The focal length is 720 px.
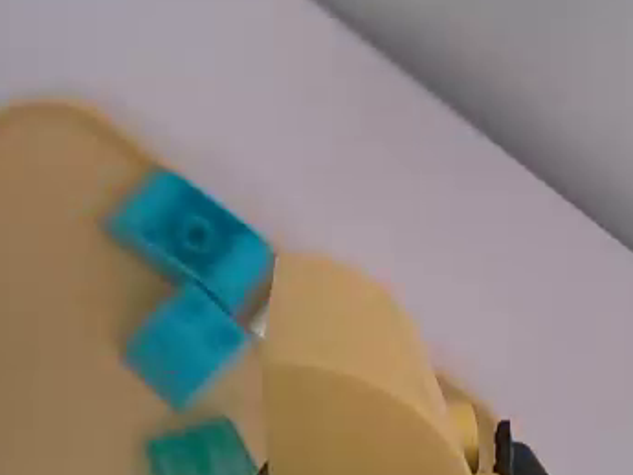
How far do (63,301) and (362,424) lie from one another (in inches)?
9.49

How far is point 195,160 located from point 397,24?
14.2 cm

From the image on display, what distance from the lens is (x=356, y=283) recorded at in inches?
3.38

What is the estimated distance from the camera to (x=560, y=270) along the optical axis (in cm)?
37.4

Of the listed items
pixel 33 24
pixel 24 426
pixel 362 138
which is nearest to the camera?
pixel 24 426

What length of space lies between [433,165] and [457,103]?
59 millimetres

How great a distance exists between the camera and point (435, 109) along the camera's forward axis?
388mm

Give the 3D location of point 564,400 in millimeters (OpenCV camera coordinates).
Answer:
(122, 81, 345)

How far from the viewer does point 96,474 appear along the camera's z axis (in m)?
0.27

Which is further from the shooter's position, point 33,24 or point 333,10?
point 333,10

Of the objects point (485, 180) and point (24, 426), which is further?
point (485, 180)

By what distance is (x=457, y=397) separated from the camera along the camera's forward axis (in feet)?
1.06

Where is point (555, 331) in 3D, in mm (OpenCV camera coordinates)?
(122, 48, 358)

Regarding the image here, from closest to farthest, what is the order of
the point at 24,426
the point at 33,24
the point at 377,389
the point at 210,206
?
the point at 377,389
the point at 24,426
the point at 210,206
the point at 33,24

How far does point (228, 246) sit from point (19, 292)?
0.08 metres

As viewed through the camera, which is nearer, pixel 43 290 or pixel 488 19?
pixel 43 290

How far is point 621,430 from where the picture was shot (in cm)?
34.9

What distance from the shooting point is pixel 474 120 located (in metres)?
0.41

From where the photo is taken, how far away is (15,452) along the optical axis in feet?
0.86

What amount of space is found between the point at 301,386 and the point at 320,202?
275 millimetres

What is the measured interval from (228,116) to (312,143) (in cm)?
4.3

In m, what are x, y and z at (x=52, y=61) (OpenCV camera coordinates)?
(-0.116, -0.078, 0.325)

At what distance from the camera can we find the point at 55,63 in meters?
0.33
